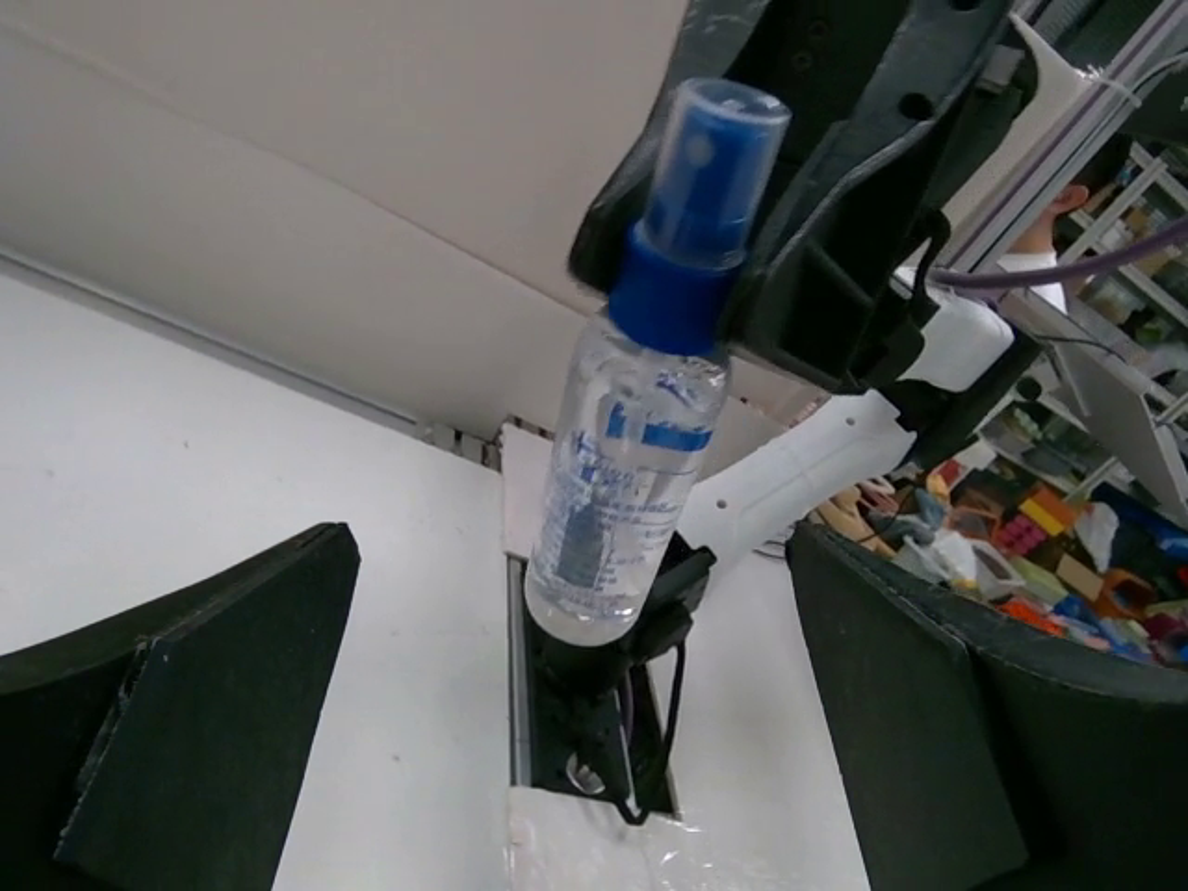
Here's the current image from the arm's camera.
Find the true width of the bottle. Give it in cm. It measures about 2.9 centimeters.
